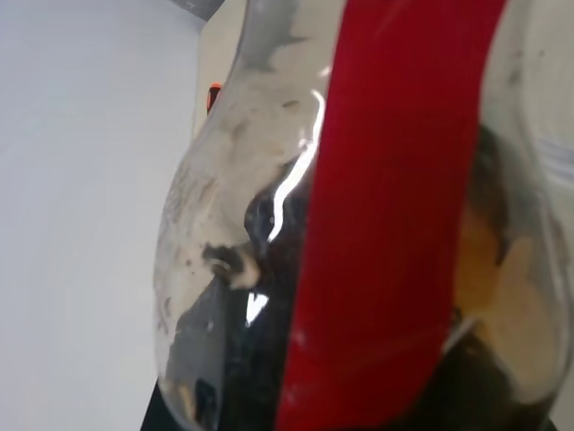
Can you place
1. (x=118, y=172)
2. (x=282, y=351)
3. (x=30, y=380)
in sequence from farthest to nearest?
(x=118, y=172)
(x=30, y=380)
(x=282, y=351)

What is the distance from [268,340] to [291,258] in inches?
0.96

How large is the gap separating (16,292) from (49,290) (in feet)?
0.110

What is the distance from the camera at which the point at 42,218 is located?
0.473 metres

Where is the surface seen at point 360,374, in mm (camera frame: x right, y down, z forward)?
(14, 30, 69)

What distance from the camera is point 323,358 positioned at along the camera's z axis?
0.220 feet

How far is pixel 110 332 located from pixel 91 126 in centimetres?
31.8

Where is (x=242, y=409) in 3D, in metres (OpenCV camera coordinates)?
(-0.008, 0.036, 0.068)

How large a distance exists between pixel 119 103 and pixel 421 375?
0.658m

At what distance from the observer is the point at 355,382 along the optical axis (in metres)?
0.068

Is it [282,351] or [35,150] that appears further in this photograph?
[35,150]

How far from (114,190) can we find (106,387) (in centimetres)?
27.2

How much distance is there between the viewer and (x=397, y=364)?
74 mm

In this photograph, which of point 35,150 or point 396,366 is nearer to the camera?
point 396,366

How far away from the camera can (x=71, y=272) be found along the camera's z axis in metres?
0.471

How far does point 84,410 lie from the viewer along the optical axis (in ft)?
1.358

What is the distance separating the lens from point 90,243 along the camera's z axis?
49.8 centimetres

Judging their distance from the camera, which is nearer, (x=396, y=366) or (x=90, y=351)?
(x=396, y=366)

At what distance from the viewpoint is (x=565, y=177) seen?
0.625 ft

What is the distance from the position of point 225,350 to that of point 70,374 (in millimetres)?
451

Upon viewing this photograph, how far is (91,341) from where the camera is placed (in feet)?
1.464

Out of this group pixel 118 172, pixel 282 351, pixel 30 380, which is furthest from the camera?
pixel 118 172

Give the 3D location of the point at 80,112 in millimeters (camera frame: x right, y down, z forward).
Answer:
(-322, -162, 568)
